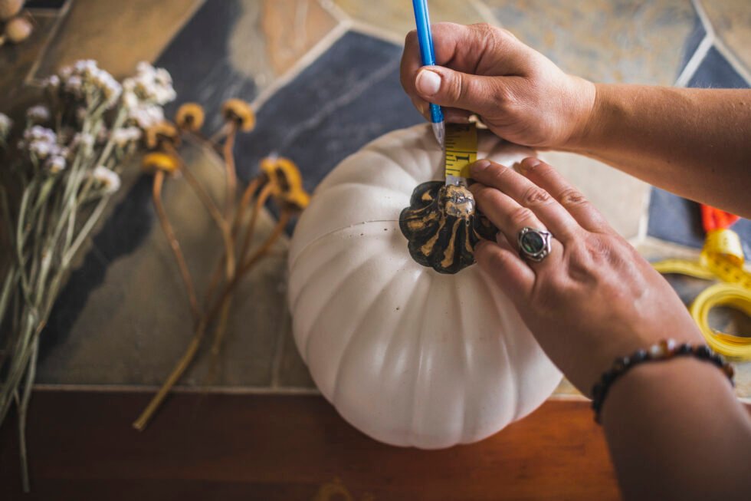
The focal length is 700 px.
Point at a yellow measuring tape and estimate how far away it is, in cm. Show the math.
Location: (460, 149)
Endpoints: (454, 183), (464, 124)
Span in the image = √((464 − 454)² + (183 − 124)²) = 60 px
Real span ≈ 3.8 cm
Depth = focal length × real span / span in the image = 700 × 3.8 / 60 = 44.3 cm
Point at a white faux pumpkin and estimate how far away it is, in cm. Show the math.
Location: (406, 309)
Endpoints: (339, 164), (466, 443)
Span in the image = √((466 − 339)² + (443 − 164)²) = 307 px
Real span ≈ 18.1 cm
Depth = focal length × real span / span in the image = 700 × 18.1 / 307 = 41.3 cm
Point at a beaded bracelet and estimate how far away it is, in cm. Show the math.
Location: (653, 356)
Endpoints: (591, 388), (711, 350)
Span in the image = √((711 − 591)² + (388 − 350)²) = 126 px
Real span ≈ 6.0 cm
Depth = focal length × real span / span in the image = 700 × 6.0 / 126 = 33.3 cm
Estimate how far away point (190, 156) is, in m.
0.62
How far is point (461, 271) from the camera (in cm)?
40.9
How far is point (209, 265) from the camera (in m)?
0.57
